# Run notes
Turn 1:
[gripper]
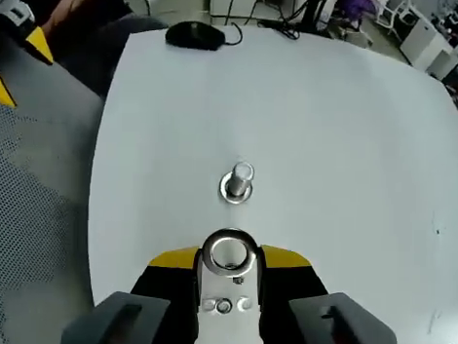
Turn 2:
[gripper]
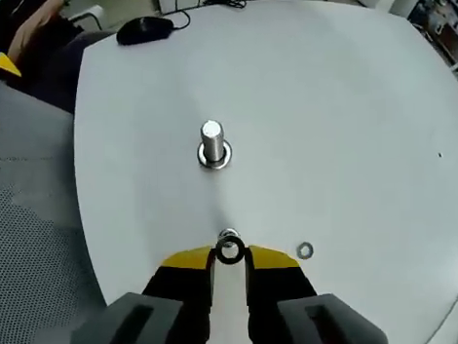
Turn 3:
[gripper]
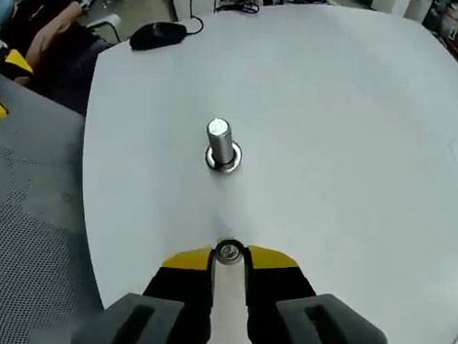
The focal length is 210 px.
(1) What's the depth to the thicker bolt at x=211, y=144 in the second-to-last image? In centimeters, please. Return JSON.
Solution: {"value_cm": 17.8}
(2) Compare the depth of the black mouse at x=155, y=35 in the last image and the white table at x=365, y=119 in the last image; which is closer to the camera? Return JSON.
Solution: {"value": "white table"}
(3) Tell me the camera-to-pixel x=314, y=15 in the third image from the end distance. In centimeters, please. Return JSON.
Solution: {"value_cm": 52.0}
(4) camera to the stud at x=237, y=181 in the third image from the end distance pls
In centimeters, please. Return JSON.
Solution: {"value_cm": 18.5}
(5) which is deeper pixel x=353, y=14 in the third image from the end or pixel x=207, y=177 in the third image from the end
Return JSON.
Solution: {"value": "pixel x=353, y=14 in the third image from the end"}
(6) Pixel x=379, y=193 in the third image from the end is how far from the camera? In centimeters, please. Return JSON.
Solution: {"value_cm": 26.4}
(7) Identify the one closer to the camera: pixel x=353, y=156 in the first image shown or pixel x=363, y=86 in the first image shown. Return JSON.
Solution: {"value": "pixel x=353, y=156 in the first image shown"}
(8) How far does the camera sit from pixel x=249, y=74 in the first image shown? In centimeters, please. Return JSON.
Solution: {"value_cm": 31.1}
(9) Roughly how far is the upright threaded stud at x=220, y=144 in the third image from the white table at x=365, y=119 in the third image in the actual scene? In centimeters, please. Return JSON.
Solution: {"value_cm": 21.9}
